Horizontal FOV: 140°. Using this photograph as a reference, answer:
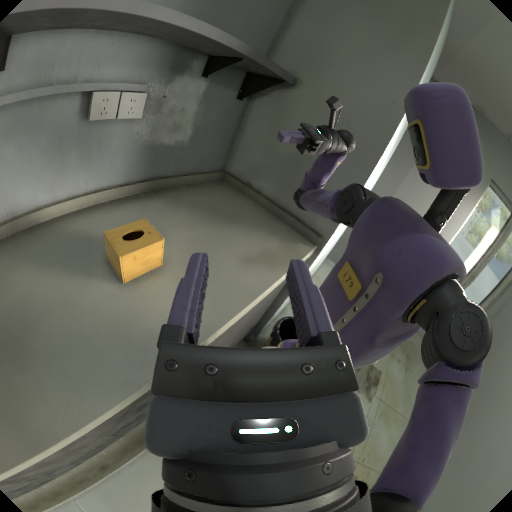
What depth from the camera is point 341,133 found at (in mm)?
412

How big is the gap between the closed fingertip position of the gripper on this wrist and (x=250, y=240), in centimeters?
61.0

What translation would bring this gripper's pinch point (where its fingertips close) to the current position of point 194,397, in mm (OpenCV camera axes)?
(-14, 35, -81)

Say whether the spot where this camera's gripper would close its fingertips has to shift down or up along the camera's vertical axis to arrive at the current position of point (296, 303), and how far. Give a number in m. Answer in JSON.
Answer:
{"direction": "down", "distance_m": 0.019}

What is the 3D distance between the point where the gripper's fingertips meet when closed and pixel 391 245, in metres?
0.230

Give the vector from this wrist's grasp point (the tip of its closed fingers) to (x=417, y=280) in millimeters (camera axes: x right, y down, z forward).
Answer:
(205, 24, 74)

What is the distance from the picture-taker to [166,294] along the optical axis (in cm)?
45.4

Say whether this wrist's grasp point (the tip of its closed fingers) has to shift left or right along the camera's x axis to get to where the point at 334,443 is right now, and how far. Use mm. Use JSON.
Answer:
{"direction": "right", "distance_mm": 27}

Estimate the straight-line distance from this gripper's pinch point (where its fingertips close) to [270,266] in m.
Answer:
0.543

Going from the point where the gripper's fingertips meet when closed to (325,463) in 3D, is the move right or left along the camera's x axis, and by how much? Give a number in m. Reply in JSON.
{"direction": "right", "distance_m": 0.021}

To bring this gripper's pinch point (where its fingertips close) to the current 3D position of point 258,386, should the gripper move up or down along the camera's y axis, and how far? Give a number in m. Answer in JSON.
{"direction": "down", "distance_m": 0.034}

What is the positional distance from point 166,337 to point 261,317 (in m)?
1.259

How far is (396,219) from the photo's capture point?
25.7cm

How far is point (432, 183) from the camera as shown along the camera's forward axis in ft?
0.657

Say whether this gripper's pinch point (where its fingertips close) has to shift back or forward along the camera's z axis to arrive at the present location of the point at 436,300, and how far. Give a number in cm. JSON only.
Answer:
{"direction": "forward", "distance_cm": 5.6}

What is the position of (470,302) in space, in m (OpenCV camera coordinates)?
(0.269, 0.058, 0.158)

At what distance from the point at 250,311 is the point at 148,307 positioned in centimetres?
43.1

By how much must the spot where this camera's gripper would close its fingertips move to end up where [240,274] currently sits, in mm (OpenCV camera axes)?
(-40, 47, 465)

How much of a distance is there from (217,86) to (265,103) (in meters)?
0.243

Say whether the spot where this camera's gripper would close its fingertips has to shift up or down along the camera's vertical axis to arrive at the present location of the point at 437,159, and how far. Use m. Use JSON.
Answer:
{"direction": "up", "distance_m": 0.127}
